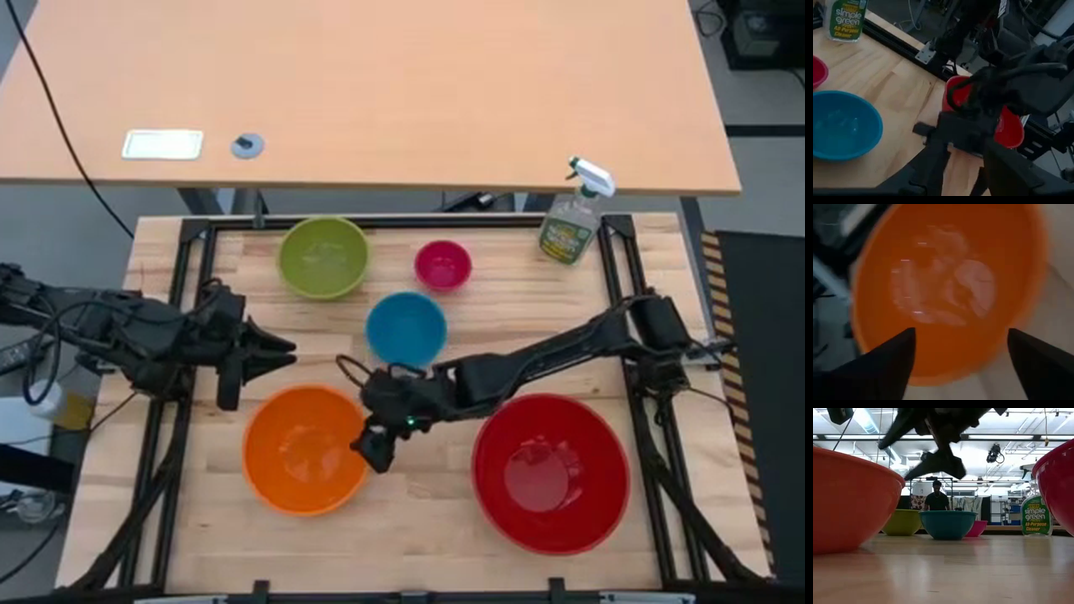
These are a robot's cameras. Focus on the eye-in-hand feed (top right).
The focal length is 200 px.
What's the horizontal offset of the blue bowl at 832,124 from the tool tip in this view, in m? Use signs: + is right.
-0.244

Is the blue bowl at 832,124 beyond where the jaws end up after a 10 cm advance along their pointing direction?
yes

